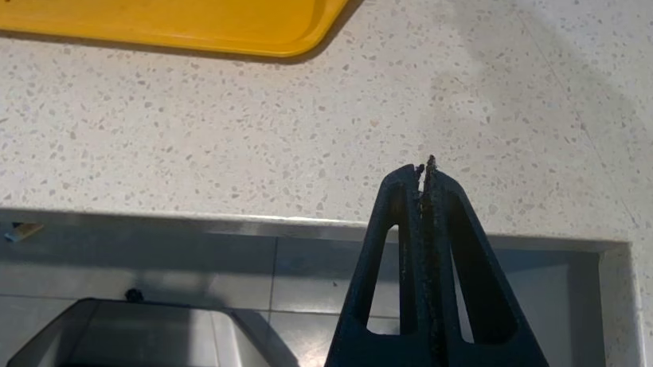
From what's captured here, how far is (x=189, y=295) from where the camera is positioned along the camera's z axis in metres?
1.131

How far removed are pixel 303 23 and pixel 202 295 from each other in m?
0.924

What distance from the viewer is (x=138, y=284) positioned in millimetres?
1144

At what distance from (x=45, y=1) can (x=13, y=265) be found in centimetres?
103.5

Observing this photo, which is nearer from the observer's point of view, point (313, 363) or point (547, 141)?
point (547, 141)

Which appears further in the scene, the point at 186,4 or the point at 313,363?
the point at 313,363

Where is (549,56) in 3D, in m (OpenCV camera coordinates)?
(0.133, -0.075, 0.297)

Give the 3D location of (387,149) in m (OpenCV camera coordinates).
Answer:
(0.034, -0.019, 0.283)

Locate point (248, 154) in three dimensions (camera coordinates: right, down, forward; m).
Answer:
(-0.042, -0.015, 0.286)

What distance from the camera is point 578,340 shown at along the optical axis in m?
0.296

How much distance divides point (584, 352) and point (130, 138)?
29.3 centimetres

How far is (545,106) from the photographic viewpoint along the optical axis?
0.288m

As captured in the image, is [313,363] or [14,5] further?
[313,363]

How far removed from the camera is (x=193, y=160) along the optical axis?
0.286 m

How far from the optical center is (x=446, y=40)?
30.2 cm

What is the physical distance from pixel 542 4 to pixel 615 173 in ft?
0.371

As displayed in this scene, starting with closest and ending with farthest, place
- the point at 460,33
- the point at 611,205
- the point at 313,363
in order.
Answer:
the point at 611,205 < the point at 460,33 < the point at 313,363

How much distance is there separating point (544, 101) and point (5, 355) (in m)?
1.211

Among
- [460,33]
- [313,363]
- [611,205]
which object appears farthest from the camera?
[313,363]

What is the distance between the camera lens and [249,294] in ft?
3.698

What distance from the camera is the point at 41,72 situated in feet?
1.010

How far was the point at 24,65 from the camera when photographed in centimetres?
31.0

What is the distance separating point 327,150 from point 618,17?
19.9cm
